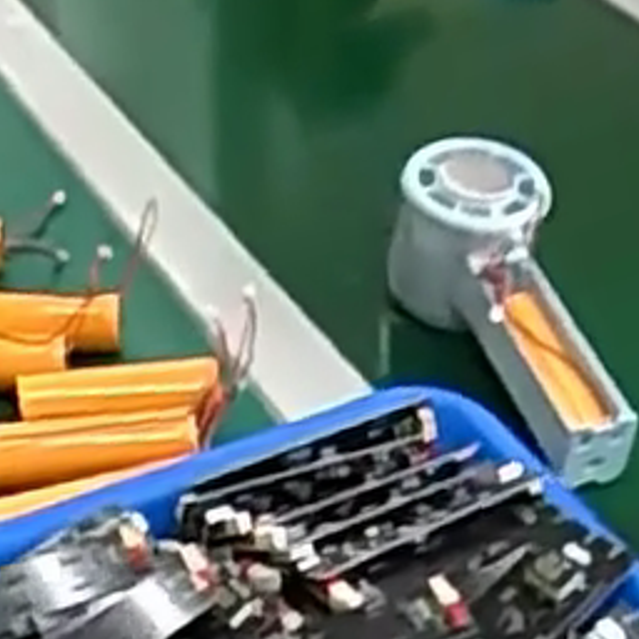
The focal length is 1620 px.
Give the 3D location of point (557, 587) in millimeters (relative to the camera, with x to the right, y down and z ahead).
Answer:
(69, 77, 467)

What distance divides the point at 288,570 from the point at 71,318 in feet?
0.568

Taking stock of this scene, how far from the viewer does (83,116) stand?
2.761 feet

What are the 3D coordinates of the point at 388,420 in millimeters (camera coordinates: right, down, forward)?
(23, 34, 550)

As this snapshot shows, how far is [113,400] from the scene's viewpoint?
57.1cm

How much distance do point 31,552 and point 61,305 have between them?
144 millimetres

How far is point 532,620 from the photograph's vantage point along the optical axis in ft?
1.508

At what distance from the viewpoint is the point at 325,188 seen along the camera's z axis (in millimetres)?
1699

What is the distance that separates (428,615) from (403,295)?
21.8 cm

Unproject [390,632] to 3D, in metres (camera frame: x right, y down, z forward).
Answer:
(0.020, 0.088, 0.455)

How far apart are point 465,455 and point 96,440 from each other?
0.417 feet

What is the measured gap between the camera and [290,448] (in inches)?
21.25

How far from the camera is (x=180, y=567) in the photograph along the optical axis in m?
0.478

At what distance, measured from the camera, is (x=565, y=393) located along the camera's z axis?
58.2cm

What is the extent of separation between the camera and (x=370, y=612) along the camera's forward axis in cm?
46.4

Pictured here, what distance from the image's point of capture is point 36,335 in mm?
609

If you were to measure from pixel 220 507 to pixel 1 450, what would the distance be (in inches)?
3.54
